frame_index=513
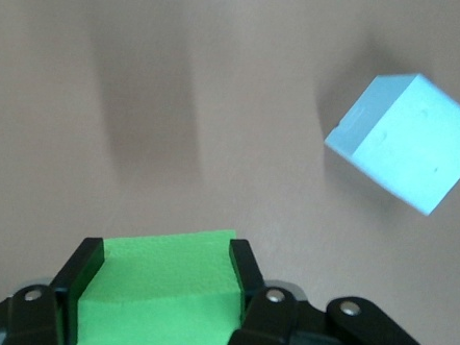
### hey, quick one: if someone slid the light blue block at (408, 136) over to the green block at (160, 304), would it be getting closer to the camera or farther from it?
closer

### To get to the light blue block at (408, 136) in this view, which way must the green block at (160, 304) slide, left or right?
right

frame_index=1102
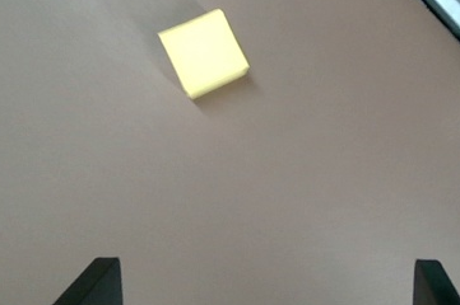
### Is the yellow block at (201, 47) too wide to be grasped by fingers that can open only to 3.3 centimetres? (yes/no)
yes

